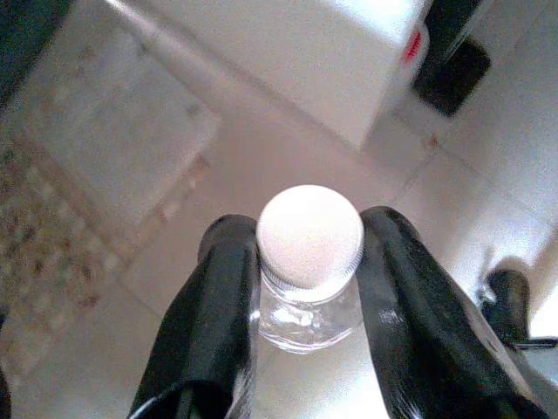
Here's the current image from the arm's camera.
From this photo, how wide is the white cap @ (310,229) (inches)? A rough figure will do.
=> It's about 1 in across.
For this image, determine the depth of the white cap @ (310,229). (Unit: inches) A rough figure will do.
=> Roughly 3 in.
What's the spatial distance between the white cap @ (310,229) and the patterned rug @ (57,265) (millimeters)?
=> roughly 826 mm
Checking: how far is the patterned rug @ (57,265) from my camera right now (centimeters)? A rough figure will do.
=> About 75 cm.
